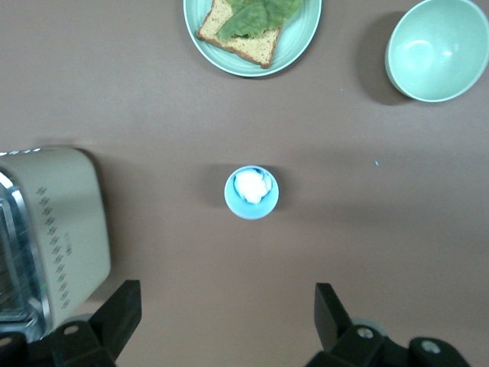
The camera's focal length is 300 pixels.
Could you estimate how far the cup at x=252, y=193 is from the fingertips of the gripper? approximately 31 cm
